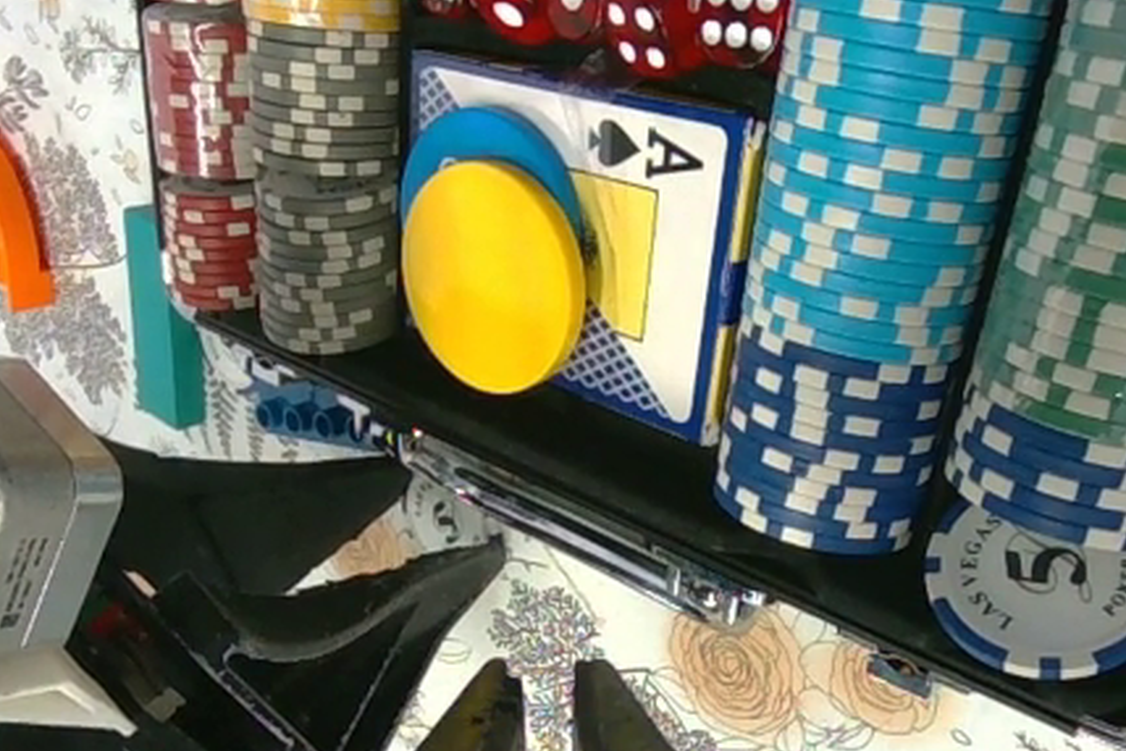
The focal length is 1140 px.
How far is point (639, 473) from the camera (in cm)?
23.7
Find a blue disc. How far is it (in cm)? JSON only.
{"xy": [476, 132], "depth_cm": 24.1}
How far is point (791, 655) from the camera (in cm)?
27.5
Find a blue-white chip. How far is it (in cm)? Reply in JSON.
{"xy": [1048, 607], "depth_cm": 18.8}
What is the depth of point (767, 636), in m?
0.278
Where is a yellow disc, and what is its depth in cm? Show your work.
Pixel: (492, 253)
Endpoints: (493, 161), (493, 392)
Apparent span = 392 - 161 = 231 px
Actual span ≈ 4.9 cm
Depth = focal length · actual span / apparent span = 1140 · 4.9 / 231 = 24.2 cm
